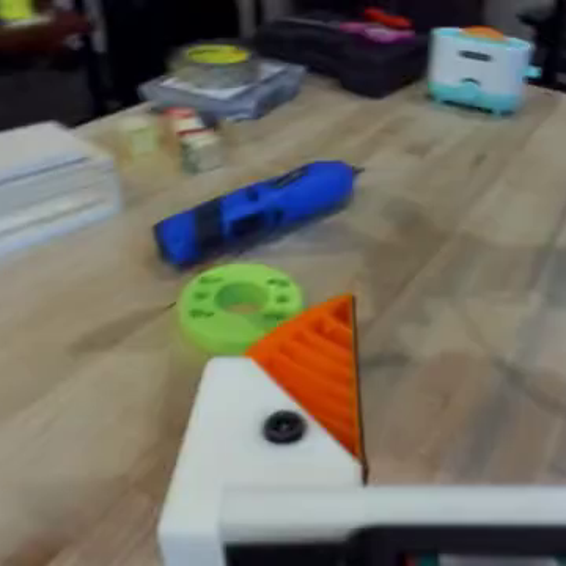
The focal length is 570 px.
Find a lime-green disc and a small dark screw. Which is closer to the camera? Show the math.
Lime-green disc: pixel (241, 297), depth: about 43.0 cm
Small dark screw: pixel (286, 423), depth: about 12.1 cm
Depths: 12.1 < 43.0
Closer: small dark screw
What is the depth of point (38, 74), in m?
3.10
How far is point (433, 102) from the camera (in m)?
0.82
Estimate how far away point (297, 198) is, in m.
0.51
